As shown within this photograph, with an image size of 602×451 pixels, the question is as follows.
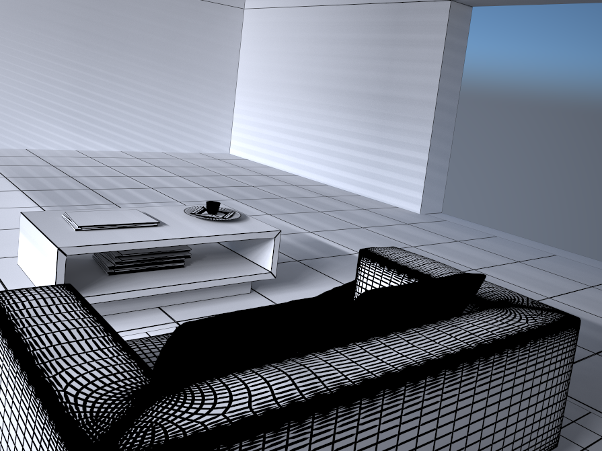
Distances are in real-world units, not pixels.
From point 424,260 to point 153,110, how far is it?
6573 millimetres

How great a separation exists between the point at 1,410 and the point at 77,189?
431 centimetres

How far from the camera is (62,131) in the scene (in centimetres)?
759

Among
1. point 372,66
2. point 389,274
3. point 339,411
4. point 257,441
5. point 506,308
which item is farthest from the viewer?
point 372,66

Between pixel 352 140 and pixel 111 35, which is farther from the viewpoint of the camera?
pixel 111 35

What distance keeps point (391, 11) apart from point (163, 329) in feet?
15.9

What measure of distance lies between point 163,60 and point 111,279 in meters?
5.83

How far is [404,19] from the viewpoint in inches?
246

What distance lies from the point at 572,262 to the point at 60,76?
245 inches

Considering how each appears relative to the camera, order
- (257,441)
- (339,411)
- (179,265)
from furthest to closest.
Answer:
(179,265) → (339,411) → (257,441)

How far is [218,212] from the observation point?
3.52m

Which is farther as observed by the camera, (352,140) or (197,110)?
(197,110)

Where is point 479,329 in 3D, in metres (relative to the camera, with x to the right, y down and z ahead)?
(0.53, 0.31, 1.80)

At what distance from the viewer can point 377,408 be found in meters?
1.44

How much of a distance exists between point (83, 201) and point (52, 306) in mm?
3705

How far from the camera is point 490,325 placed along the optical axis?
1.84 meters

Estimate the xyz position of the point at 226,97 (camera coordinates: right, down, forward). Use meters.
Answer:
(-1.14, -1.94, 8.90)

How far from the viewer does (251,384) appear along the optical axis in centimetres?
134

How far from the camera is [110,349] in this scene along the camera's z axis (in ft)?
4.72

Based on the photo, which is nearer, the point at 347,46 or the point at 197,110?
the point at 347,46

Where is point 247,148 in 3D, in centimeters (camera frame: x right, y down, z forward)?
(-79, -114, 879)

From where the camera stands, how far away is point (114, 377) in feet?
4.29

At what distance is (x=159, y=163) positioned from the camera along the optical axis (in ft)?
24.6
